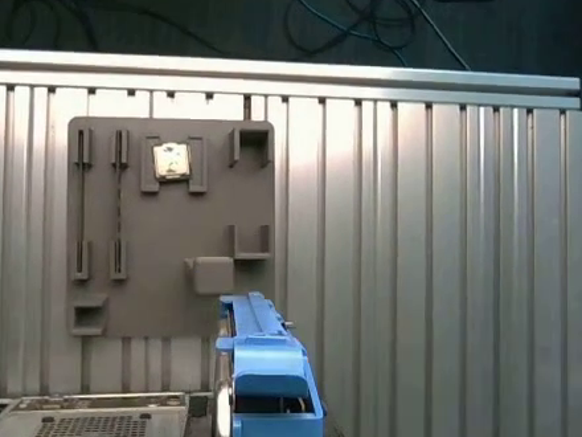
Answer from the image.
Estimate the camera's range to the grey fixture plate at (172, 227). In cm, please. Format: JSON
=> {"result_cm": 52.7}
Estimate the camera's range to the table at (435, 227). In cm, please. Format: JSON
=> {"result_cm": 56.7}
Tell me how wide the grey fixture plate at (172, 227) is. In cm, please. Format: JSON
=> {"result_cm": 20.3}
how far away is the table at (435, 227) from the grey fixture plate at (172, 227)
In cm, please. Format: JSON
=> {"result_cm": 28.5}
